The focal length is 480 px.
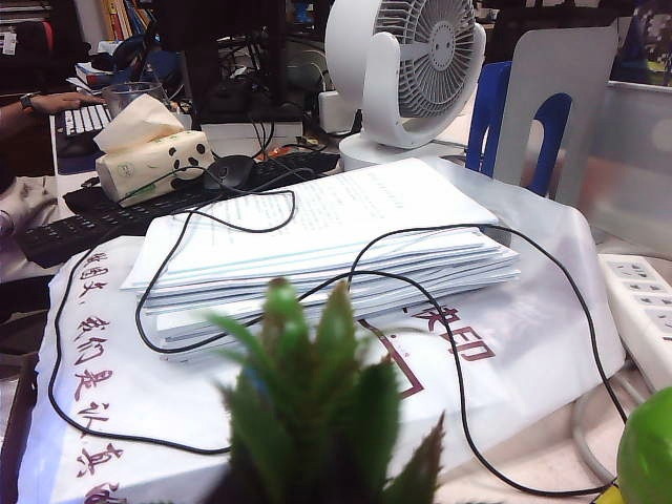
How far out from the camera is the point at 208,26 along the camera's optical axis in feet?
2.55

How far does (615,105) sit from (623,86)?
22mm

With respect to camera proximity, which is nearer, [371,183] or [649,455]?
[649,455]

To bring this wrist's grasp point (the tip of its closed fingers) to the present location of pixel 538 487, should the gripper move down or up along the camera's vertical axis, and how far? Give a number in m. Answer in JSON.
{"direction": "down", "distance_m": 0.111}

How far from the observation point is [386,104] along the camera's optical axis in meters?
0.65

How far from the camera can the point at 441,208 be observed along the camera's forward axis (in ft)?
1.54

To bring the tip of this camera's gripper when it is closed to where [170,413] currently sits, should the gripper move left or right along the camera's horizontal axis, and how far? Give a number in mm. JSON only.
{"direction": "left", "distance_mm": 108}

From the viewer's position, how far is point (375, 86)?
0.64 meters

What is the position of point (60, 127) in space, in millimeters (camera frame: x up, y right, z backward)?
(284, -649, -1107)

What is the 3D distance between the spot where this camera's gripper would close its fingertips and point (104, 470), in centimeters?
26.2

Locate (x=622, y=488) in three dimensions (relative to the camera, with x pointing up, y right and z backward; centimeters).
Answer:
(-10.2, 11.9, -20.4)

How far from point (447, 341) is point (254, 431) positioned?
1.017ft

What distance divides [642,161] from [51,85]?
89.86 inches

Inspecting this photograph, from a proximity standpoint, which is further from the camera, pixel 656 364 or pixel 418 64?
pixel 418 64

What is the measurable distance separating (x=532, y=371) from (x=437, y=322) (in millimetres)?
80

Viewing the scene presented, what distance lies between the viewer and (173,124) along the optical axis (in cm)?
65.7

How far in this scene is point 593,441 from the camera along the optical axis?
328 mm

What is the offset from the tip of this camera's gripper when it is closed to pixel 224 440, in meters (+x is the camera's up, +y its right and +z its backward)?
(-0.084, -0.066, -0.210)

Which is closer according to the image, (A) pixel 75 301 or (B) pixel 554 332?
(B) pixel 554 332

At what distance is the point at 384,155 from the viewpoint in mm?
726

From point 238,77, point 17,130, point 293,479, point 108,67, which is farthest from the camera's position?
point 108,67

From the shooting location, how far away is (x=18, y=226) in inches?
43.71

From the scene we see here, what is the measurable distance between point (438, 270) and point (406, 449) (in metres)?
0.15

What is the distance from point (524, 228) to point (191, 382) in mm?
339

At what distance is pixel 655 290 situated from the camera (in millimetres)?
421

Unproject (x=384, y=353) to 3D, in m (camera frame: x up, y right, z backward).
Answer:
(-0.078, 0.033, -0.363)

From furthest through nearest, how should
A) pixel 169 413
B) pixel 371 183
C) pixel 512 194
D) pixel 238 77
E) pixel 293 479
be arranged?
pixel 238 77 → pixel 371 183 → pixel 512 194 → pixel 169 413 → pixel 293 479
